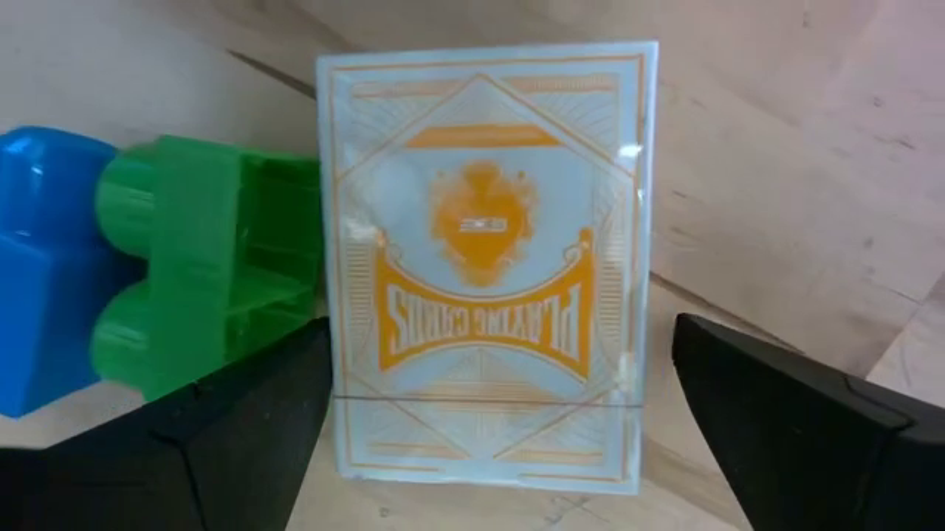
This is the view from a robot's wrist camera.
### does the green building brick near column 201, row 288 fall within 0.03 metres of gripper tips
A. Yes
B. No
B

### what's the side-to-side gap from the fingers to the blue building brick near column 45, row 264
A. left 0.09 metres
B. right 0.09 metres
A

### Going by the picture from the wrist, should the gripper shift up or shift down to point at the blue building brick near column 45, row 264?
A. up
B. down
A

